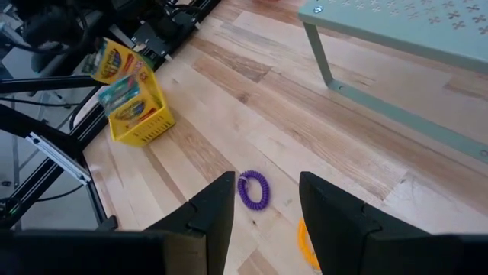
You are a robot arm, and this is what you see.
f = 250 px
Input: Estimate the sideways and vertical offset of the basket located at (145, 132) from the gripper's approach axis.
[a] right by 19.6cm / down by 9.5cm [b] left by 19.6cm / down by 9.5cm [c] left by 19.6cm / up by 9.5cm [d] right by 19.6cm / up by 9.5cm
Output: b
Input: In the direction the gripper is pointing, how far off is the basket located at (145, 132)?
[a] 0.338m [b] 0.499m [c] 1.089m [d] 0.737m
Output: a
